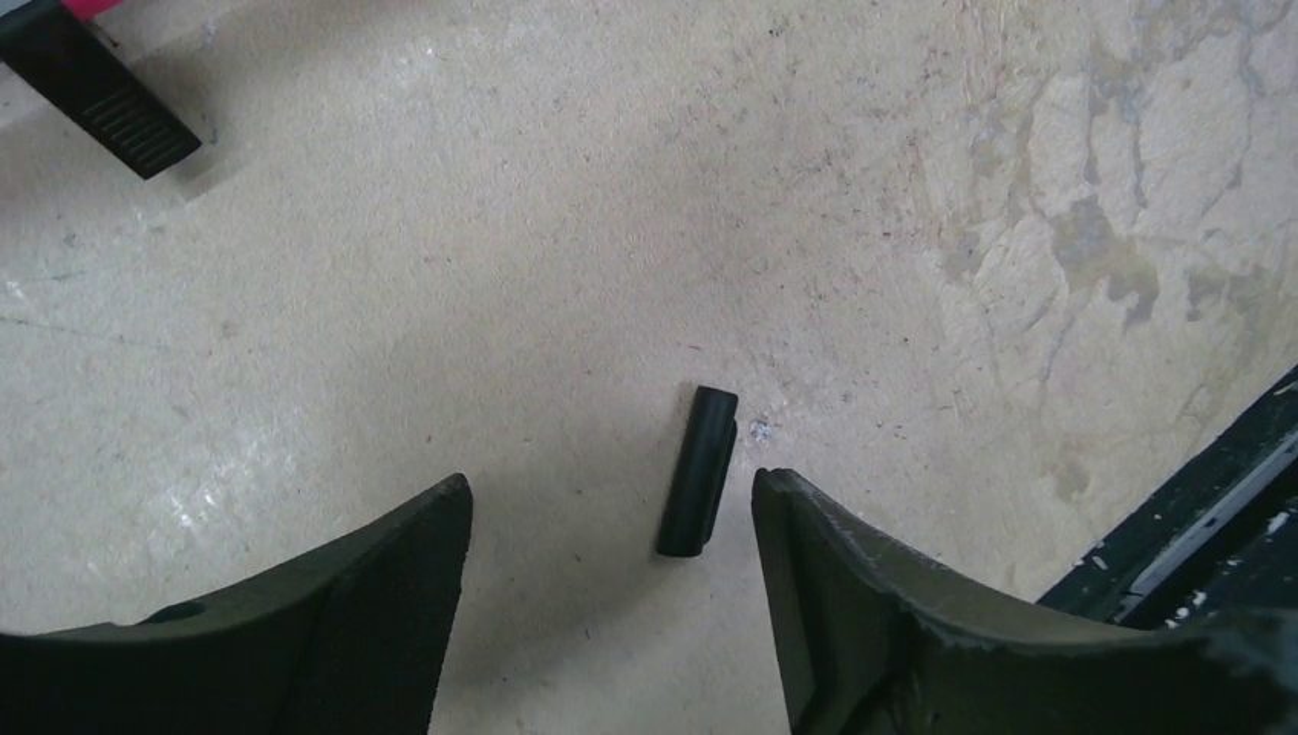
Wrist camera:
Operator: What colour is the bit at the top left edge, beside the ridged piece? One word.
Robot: Pink
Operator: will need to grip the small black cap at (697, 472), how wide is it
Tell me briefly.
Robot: Maybe 1.3 cm.
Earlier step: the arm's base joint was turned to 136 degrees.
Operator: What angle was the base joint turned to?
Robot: 136 degrees
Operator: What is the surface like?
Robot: It is a worn, beige surface with scuffs, specks and stained patches.
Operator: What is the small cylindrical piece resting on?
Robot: The worn, flat surface
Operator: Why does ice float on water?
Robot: Ice is less dense than liquid water because water expands as it freezes.
